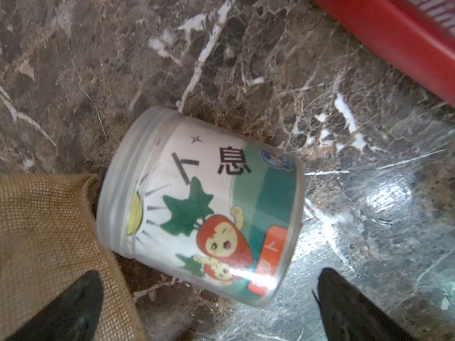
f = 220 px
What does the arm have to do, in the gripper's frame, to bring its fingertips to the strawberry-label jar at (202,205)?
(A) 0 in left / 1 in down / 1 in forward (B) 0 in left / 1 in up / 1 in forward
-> B
